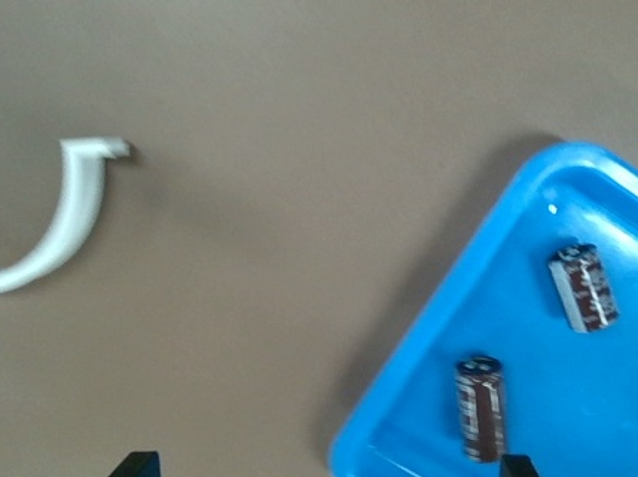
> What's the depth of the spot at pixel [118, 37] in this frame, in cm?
35.3 centimetres.
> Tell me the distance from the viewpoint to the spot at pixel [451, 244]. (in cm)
35.5 centimetres.
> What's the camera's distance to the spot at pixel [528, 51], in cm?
32.9 centimetres.
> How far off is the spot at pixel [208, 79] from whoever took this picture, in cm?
35.2 centimetres.
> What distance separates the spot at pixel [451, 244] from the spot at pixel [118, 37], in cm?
23.4 centimetres.
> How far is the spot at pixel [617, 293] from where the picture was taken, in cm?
34.6 centimetres.
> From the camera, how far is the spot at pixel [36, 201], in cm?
37.8 centimetres.
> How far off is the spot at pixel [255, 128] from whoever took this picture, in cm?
35.5 centimetres.
